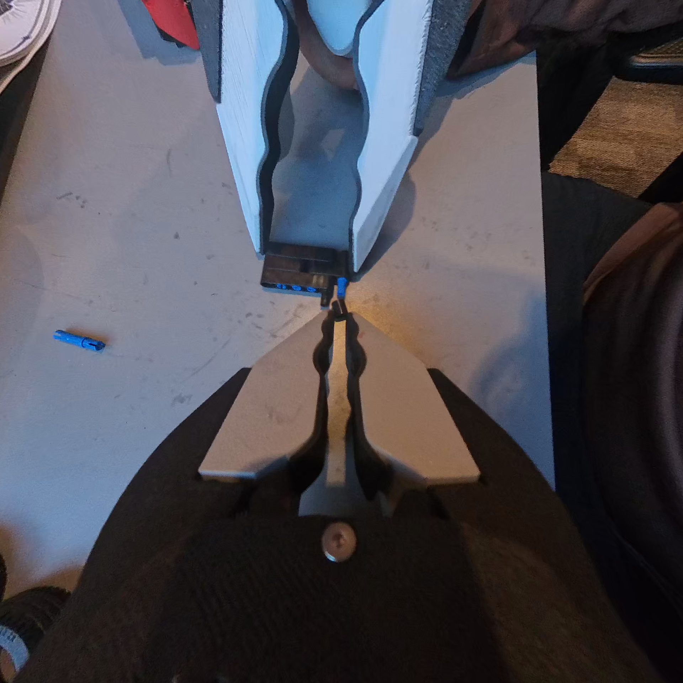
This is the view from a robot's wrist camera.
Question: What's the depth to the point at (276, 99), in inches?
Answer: The camera sees the point at (276, 99) at a depth of 4.9 in.

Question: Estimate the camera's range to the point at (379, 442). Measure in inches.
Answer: From the lens, the point at (379, 442) is about 2.8 in away.

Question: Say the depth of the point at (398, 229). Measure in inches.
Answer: The point at (398, 229) appears at a camera distance of 6.6 in.

